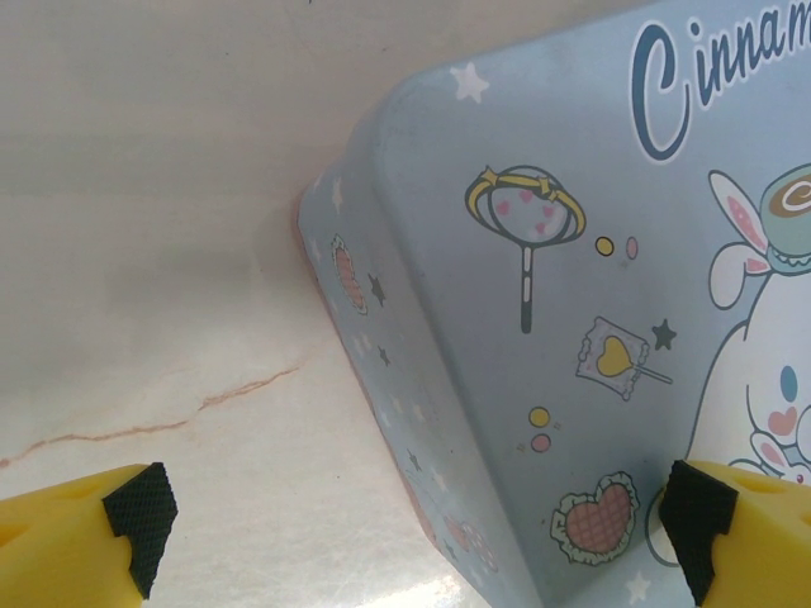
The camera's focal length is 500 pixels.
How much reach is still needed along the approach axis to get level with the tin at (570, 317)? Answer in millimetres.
8 mm more.
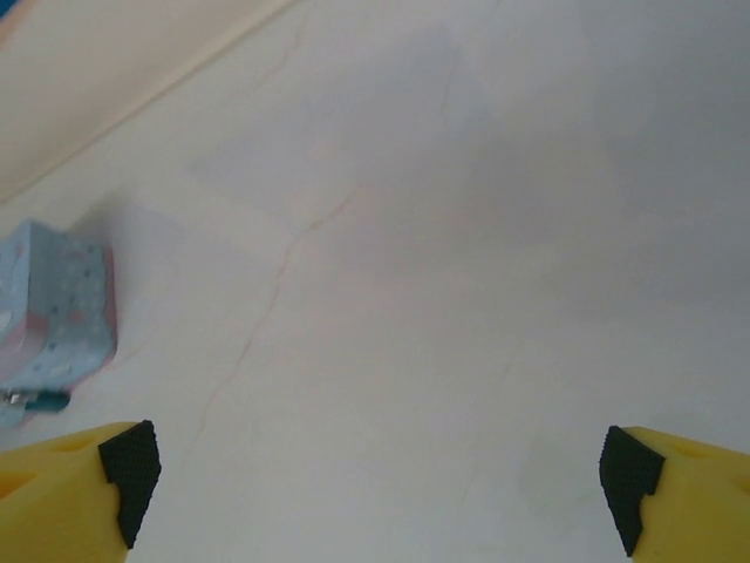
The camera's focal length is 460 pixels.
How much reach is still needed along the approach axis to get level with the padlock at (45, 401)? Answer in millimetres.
244 mm more.
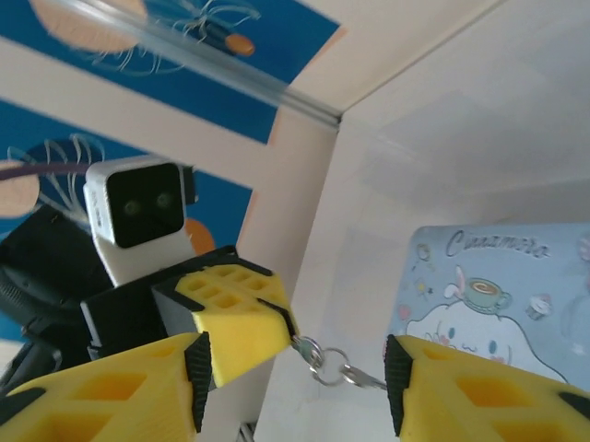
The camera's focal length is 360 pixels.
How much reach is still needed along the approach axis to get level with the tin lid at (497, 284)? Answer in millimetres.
127 mm more.
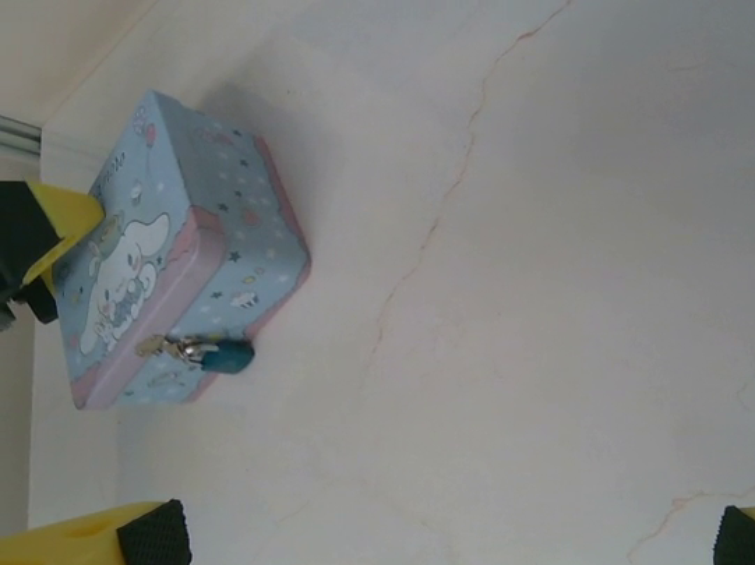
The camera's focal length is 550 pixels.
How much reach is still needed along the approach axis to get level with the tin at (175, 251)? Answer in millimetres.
204 mm more.
